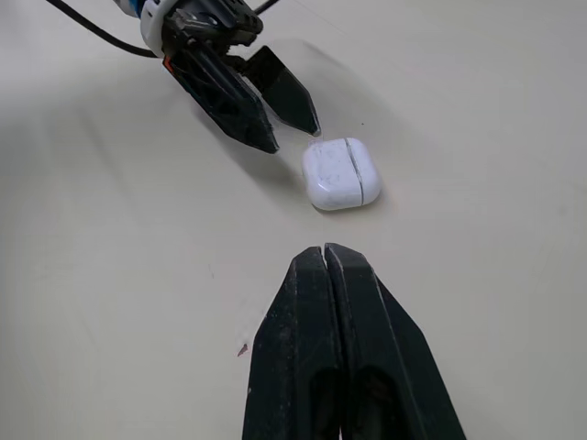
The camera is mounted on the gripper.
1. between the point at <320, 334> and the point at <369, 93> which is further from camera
the point at <369, 93>
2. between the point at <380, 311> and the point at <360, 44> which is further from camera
the point at <360, 44>
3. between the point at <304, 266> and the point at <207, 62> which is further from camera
the point at <207, 62>
